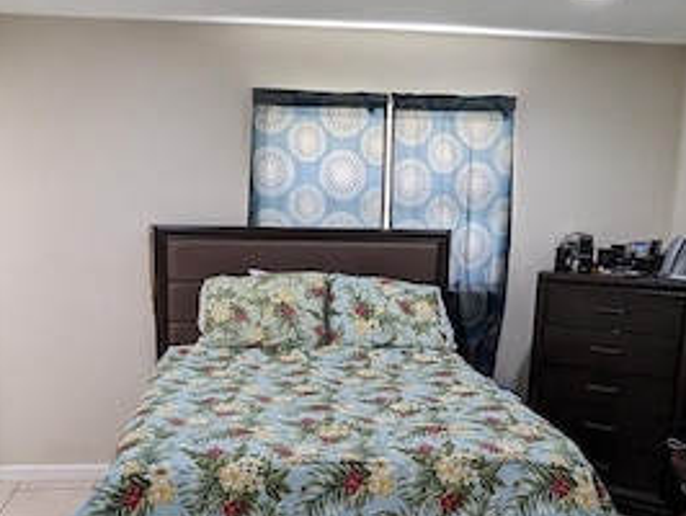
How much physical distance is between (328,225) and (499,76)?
1127 mm

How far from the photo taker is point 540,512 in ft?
6.72

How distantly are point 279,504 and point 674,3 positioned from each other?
257 cm

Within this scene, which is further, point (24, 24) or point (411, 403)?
point (24, 24)

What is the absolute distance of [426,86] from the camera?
3882 mm

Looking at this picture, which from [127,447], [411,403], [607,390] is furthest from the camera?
[607,390]

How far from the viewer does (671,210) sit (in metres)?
4.11

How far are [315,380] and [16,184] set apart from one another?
1.89 meters

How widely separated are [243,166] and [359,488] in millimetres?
2166

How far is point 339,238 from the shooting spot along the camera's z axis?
3.76 m

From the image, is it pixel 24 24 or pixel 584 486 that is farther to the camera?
pixel 24 24

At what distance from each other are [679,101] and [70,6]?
3.01m

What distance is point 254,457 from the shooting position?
2001 millimetres

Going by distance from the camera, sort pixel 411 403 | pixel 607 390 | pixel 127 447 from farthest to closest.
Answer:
pixel 607 390, pixel 411 403, pixel 127 447

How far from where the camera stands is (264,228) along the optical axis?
3.75 meters

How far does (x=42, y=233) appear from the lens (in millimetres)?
3690

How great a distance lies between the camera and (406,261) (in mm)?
3787

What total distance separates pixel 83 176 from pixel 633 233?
2.84 metres

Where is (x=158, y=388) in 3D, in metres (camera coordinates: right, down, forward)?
(-0.68, 0.48, 2.69)

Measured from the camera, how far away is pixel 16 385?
3.73 m

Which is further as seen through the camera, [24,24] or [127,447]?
[24,24]

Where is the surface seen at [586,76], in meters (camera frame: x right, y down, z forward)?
(1.23, -0.89, 3.99)

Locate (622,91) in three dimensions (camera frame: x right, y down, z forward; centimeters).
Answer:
(142, -82, 402)
